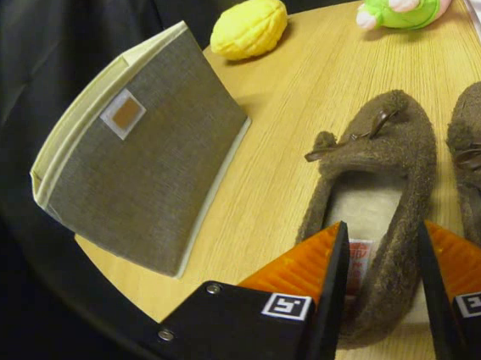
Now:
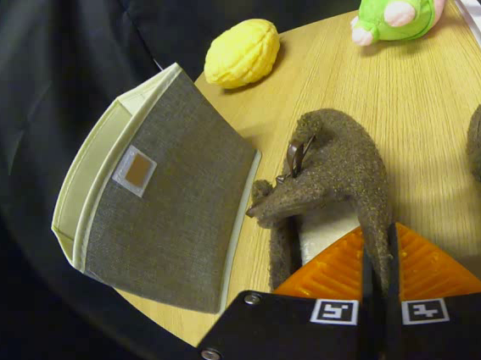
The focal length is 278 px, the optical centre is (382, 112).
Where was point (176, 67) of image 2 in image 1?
[182, 24]
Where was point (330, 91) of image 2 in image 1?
[328, 68]
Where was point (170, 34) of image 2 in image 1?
[184, 6]
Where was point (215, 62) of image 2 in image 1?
[221, 32]
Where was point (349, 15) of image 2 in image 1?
[358, 3]
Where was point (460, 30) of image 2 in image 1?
[463, 25]
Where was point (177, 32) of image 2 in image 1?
[191, 5]
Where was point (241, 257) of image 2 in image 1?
[211, 219]
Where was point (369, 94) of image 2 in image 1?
[364, 75]
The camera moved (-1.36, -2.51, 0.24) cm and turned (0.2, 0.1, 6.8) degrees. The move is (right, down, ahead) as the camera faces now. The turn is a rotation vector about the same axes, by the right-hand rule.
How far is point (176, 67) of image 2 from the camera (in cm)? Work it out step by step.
Same point in image 1: (182, 24)
Lens distortion: too large to triangulate
Depth by eye ≈ 20.6 cm
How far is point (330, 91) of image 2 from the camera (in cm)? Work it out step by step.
Same point in image 1: (328, 68)
Lens distortion: too large to triangulate
Depth by eye ≈ 39.1 cm
